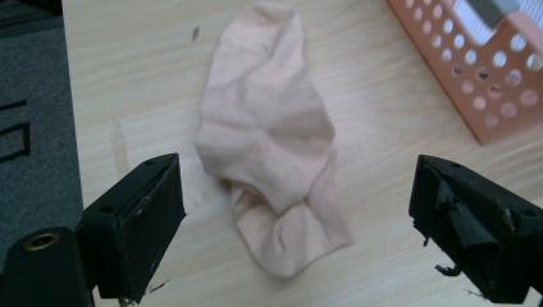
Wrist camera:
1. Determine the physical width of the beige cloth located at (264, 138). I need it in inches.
3.4
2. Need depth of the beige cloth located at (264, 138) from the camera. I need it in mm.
175
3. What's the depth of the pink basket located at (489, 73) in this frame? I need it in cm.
18.6
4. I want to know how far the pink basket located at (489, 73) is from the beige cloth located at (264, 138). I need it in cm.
15.9
